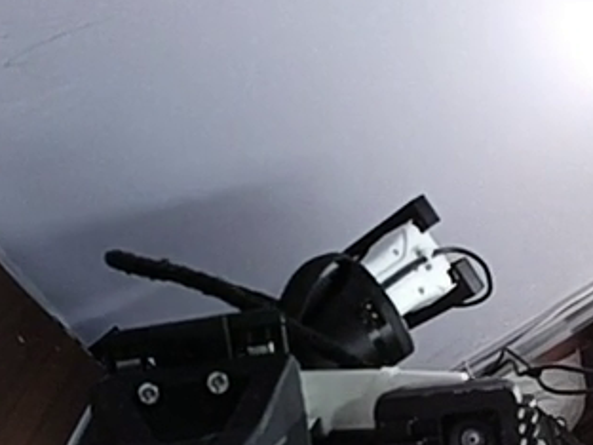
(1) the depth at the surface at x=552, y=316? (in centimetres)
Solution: ~72.1 cm
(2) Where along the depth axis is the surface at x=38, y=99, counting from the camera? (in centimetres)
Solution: ~68.9 cm
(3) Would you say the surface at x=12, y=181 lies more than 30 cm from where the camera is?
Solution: yes
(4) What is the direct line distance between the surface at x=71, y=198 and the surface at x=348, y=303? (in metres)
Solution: ~0.528 m
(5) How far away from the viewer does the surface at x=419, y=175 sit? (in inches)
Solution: ~27.3 in
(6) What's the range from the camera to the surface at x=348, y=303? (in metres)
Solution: ~0.288 m
